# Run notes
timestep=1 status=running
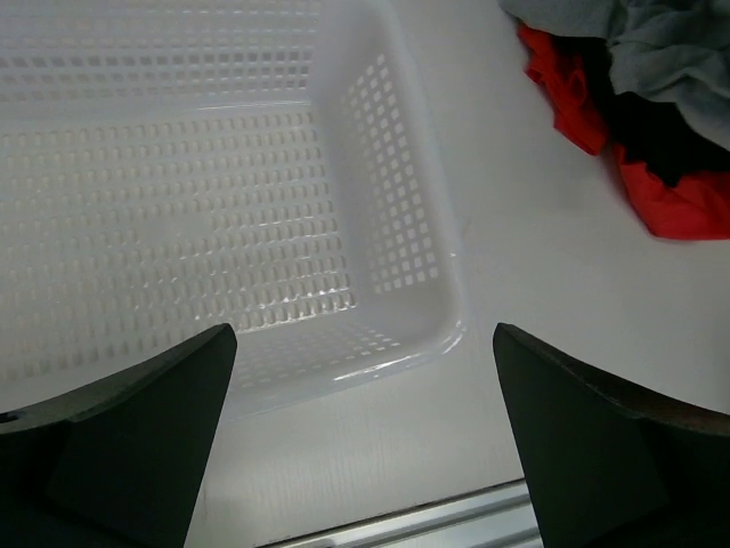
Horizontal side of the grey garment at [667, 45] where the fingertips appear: left
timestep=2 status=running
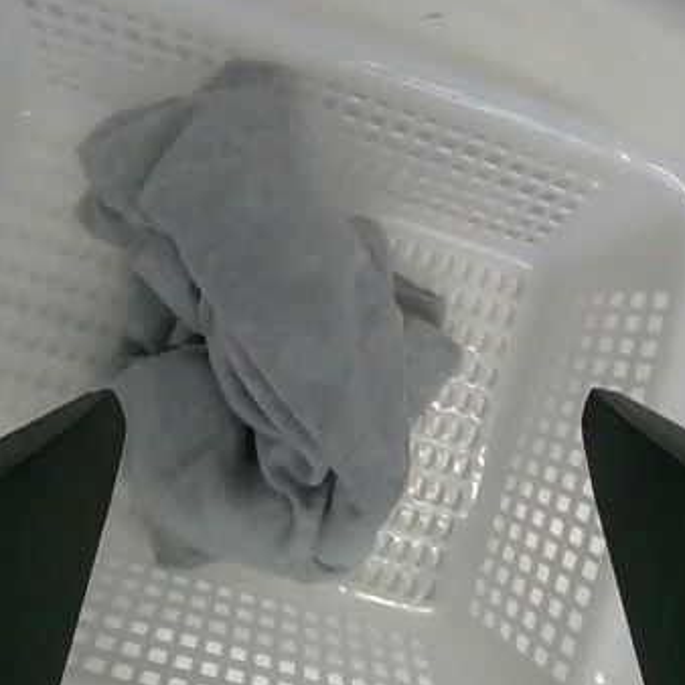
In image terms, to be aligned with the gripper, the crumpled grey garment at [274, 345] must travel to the right.
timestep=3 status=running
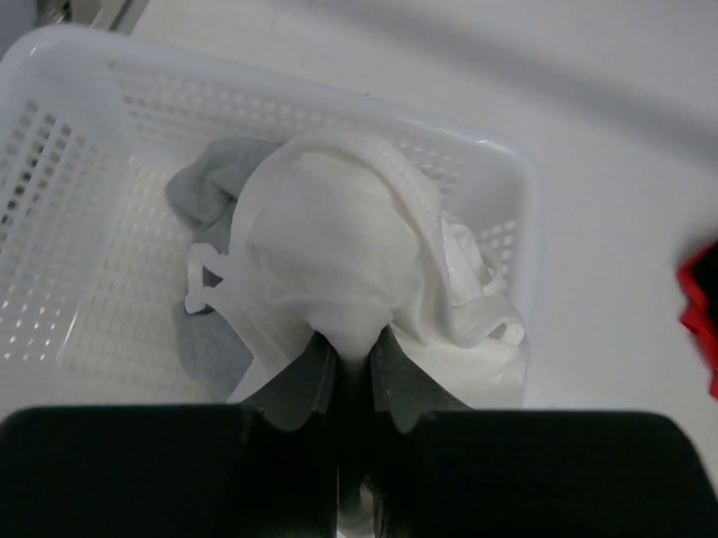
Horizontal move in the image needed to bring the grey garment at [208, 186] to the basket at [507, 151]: right.
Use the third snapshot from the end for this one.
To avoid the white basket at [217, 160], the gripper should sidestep right.
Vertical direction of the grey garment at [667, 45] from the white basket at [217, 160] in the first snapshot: up
